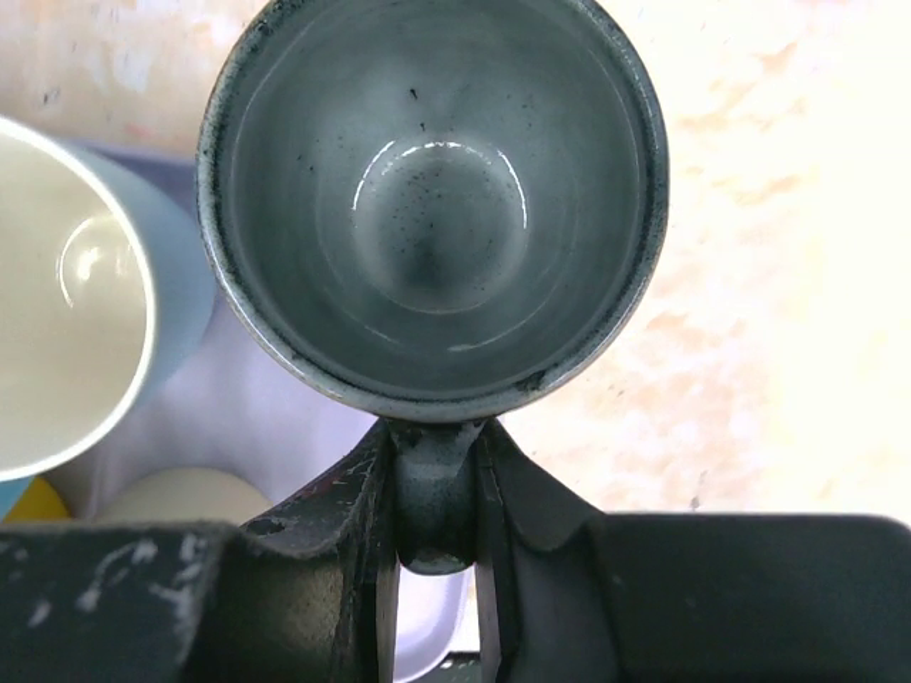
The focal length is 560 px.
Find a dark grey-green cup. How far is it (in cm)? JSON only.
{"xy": [434, 174], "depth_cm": 12.7}
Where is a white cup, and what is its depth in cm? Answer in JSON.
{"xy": [106, 278], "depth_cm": 21.6}
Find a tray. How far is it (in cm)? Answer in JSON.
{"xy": [232, 413], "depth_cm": 23.5}
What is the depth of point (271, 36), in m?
0.097
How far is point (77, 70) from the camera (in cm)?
20.7
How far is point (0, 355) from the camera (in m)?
0.164
